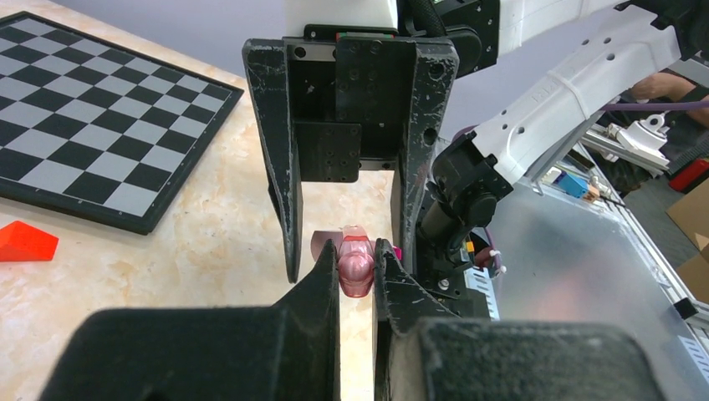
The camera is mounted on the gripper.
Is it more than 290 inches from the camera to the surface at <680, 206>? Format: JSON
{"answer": false}
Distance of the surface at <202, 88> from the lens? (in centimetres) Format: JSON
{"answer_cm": 54.1}
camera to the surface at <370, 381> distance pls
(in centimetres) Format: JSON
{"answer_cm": 33.6}
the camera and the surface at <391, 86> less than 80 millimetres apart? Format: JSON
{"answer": false}
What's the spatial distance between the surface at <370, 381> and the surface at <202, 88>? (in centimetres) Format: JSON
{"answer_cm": 46.7}
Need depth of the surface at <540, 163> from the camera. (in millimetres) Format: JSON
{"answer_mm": 737}
